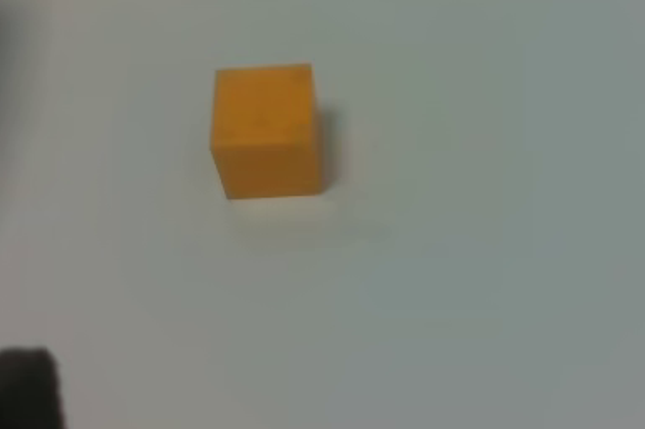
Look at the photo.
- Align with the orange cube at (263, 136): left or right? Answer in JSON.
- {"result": "left"}
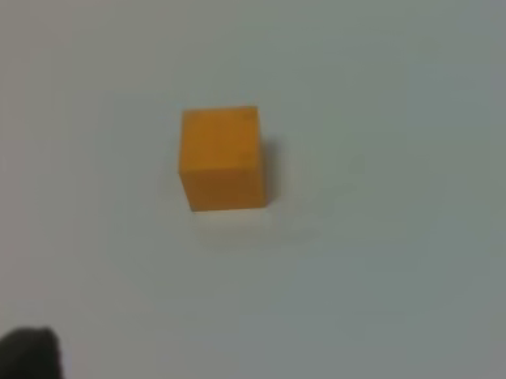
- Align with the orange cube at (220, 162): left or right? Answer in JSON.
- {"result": "left"}
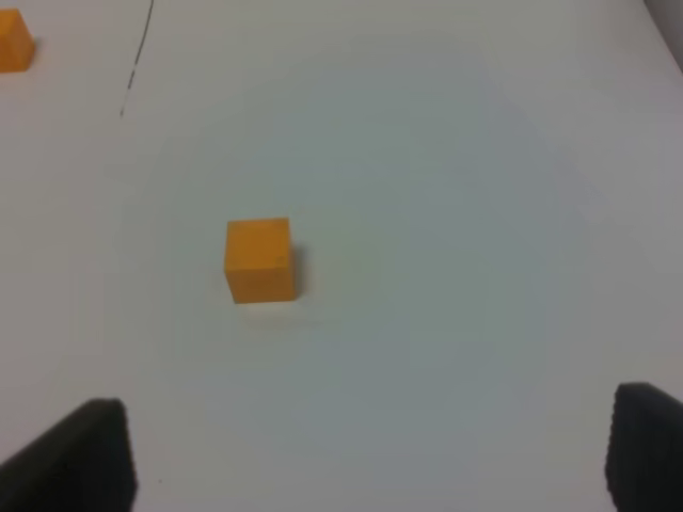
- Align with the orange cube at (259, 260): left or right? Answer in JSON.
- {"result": "left"}
